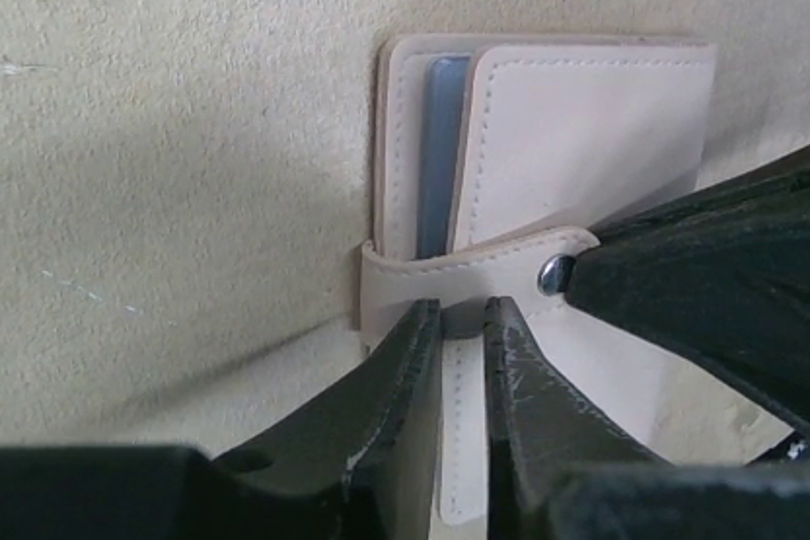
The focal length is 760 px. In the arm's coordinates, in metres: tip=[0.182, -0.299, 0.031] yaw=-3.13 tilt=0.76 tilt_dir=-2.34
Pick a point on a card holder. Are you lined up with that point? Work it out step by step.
Card holder: at (581, 125)
Where the gripper would land, going straight down: (416, 277)
Gap right in the image ~ 0.027 m
Gap up in the image ~ 0.034 m
Image right, in the arm's axes = (cos(yaw), sin(yaw)) = (cos(-3.13), sin(-3.13)) = (-1.000, -0.012)
Image up, in the arm's axes = (-sin(yaw), cos(yaw)) = (0.012, -1.000)
Move = gap right * image right + gap up * image up = 0.027 * (-1.000, -0.012) + 0.034 * (0.012, -1.000) = (-0.027, -0.034) m
New position = tip + move = (0.182, -0.299) + (-0.027, -0.034) = (0.155, -0.333) m
Distance to move = sqrt((-0.027)**2 + (-0.034)**2) = 0.043 m
Lined up (within 0.02 m)? 0.043 >= 0.02, so no
